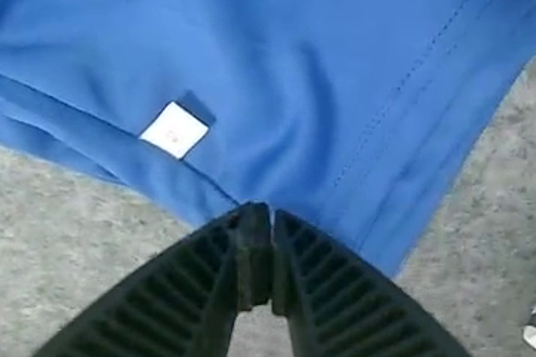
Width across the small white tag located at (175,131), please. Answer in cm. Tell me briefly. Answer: The real-world width of the small white tag located at (175,131) is close to 1.5 cm.
